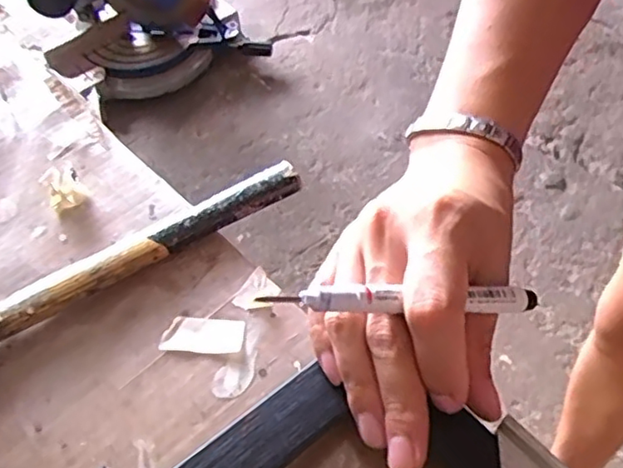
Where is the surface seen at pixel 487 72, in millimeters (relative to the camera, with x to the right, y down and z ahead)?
(88, -81, 322)

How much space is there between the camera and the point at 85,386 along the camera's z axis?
0.290m

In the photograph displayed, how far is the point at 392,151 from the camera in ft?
4.776

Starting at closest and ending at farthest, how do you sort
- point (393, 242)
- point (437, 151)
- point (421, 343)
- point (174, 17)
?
1. point (421, 343)
2. point (393, 242)
3. point (437, 151)
4. point (174, 17)

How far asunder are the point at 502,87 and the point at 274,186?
126 millimetres

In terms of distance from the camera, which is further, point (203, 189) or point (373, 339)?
point (203, 189)

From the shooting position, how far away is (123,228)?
344 millimetres

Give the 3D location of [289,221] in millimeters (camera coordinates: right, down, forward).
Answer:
(-47, -25, 1308)

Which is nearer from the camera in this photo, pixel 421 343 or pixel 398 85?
pixel 421 343

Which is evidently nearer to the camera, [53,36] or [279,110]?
[279,110]

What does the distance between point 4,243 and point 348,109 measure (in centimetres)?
125.0

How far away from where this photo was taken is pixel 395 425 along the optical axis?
0.245 m

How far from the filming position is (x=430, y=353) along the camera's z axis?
0.236 meters

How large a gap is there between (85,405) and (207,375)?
0.187 ft

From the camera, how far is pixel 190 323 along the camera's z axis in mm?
307

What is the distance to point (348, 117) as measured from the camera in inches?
59.33

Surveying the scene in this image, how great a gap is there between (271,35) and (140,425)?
153.9cm

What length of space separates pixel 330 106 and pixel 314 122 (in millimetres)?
66

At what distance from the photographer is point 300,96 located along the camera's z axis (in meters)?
1.548

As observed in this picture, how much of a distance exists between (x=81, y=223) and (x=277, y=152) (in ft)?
3.758

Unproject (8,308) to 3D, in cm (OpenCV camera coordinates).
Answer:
(-14.6, 3.6, 30.0)

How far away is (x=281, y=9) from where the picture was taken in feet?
5.801

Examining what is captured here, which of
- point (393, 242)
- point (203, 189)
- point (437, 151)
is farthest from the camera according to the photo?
point (203, 189)
